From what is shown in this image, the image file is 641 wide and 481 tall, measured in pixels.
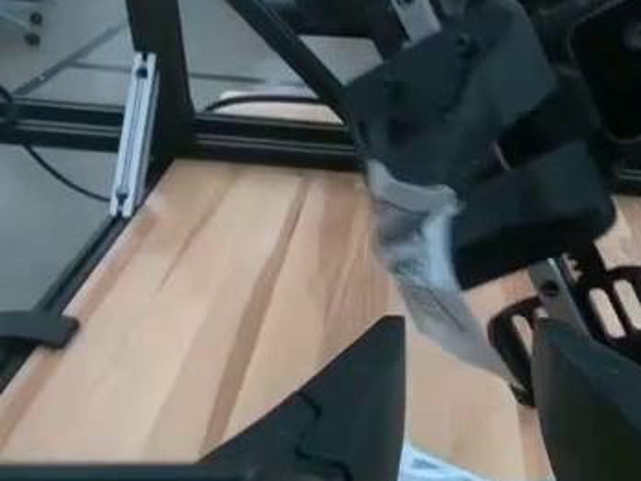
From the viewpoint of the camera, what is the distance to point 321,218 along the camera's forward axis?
546 millimetres

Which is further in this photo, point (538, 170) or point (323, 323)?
point (323, 323)

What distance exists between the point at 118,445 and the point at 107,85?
2.681m

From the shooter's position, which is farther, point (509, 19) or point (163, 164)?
point (163, 164)

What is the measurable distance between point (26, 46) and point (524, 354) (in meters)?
3.395

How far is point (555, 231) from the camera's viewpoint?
16.1cm

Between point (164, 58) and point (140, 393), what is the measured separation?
321 millimetres

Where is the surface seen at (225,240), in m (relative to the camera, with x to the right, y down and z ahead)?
(-0.077, 0.000, 0.518)

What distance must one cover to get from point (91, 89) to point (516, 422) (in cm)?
274.8

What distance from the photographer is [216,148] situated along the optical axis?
0.624 meters

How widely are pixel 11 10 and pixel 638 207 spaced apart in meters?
3.825

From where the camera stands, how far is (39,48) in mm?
3097

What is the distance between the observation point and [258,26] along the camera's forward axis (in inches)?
21.21

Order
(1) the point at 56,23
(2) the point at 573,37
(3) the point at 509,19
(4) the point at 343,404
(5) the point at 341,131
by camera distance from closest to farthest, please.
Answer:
1. (4) the point at 343,404
2. (3) the point at 509,19
3. (2) the point at 573,37
4. (5) the point at 341,131
5. (1) the point at 56,23

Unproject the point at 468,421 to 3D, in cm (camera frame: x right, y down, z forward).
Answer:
(9.2, 11.2, 36.0)

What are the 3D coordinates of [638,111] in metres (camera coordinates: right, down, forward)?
(0.099, -0.040, 0.173)

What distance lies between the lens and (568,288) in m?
0.183

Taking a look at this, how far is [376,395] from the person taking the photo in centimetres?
7.5

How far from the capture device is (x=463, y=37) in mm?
159

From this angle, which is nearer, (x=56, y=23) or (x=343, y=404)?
(x=343, y=404)

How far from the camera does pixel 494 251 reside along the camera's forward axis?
0.553 ft

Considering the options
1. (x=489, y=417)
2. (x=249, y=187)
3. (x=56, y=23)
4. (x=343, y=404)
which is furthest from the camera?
(x=56, y=23)

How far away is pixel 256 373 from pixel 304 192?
0.227 m
